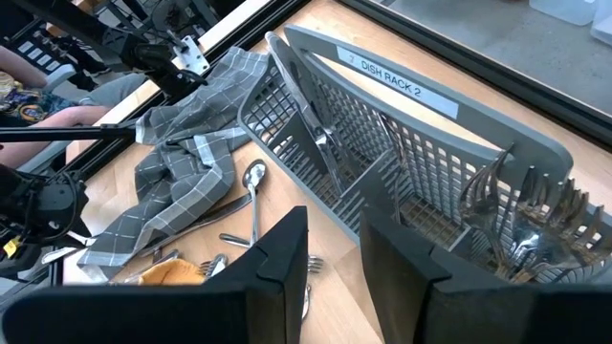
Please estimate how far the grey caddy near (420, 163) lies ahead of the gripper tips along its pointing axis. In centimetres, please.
14.9 centimetres
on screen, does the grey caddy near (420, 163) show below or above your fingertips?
above
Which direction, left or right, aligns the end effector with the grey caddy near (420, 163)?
right
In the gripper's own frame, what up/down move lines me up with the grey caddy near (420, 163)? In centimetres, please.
down: 3.1 centimetres
